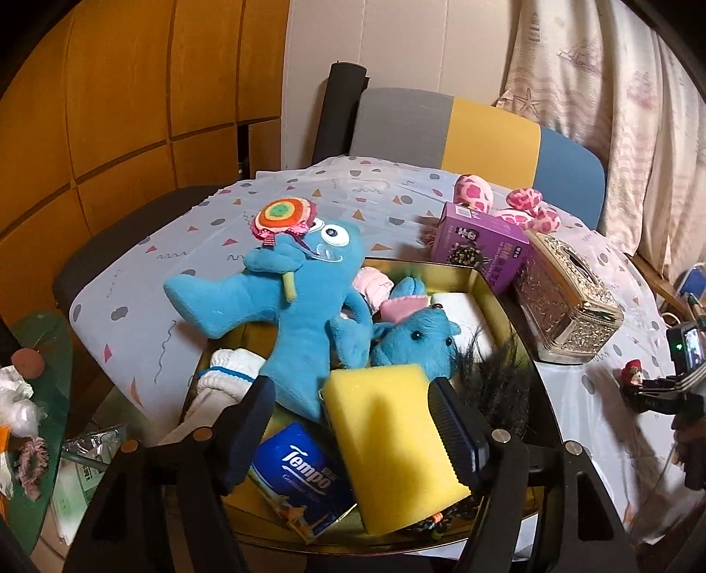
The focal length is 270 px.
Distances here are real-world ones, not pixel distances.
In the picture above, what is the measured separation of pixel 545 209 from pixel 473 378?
0.318 metres

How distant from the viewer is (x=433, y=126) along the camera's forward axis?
0.826 m

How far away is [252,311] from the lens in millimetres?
201

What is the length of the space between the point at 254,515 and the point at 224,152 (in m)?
1.196

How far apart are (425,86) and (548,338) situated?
123.3 centimetres

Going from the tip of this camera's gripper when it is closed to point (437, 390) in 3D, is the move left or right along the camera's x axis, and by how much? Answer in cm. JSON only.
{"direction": "right", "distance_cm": 3.5}

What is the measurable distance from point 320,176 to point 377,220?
288mm

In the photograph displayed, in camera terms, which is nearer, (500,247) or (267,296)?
(267,296)

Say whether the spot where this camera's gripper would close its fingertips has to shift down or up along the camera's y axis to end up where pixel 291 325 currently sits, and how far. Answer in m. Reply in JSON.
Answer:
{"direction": "up", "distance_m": 0.021}

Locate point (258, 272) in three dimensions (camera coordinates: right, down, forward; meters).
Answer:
(-0.073, -0.028, 0.205)

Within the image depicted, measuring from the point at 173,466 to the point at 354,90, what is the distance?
1.298m

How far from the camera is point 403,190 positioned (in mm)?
624

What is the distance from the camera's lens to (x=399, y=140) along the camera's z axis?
893 mm

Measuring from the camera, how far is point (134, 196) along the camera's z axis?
580 mm

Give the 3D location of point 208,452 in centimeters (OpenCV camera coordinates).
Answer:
(-4.3, 4.3, 6.5)

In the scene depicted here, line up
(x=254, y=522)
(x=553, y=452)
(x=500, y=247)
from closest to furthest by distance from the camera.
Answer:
(x=553, y=452) < (x=254, y=522) < (x=500, y=247)

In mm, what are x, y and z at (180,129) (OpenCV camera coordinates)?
(-586, -614, 643)

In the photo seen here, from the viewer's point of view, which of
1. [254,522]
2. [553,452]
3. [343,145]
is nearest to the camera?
[553,452]

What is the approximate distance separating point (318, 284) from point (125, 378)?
0.250 m

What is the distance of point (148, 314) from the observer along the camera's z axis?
277 millimetres

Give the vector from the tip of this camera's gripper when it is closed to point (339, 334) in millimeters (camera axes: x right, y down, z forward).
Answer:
(-8, -16, 62)

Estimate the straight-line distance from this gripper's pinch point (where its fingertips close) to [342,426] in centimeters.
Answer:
3.0

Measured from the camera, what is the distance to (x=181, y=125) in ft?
2.095

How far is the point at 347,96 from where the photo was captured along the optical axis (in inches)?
35.68

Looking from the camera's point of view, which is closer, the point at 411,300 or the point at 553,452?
the point at 553,452

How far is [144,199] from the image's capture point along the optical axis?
62.7 centimetres

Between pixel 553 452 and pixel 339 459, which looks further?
pixel 339 459
